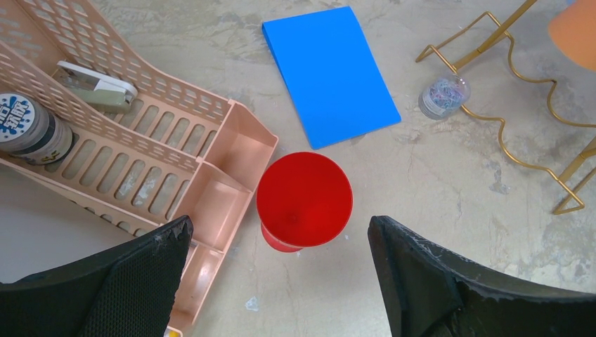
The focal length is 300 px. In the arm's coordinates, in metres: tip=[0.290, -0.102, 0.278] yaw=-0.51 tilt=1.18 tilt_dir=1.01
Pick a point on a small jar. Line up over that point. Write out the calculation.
Small jar: pixel (36, 135)
Going straight down, the gripper lands at: (267, 258)
Gap right in the picture ≈ -0.264 m
Gap up in the picture ≈ 0.122 m
Picture right, in the arm's axes = (cos(yaw), sin(yaw)) = (cos(-0.51), sin(-0.51)) = (0.873, -0.488)
Picture up, in the arm's axes = (-sin(yaw), cos(yaw)) = (0.488, 0.873)
Move = gap right × picture right + gap up × picture up = -0.264 × (0.873, -0.488) + 0.122 × (0.488, 0.873) = (-0.171, 0.235) m
Target = tip + move = (0.290, -0.102) + (-0.171, 0.235) = (0.119, 0.133) m
Length of the move = √((-0.171)² + 0.235²) = 0.291 m
Lined up to begin with (within 0.02 m)? 0.291 ≥ 0.02, so no
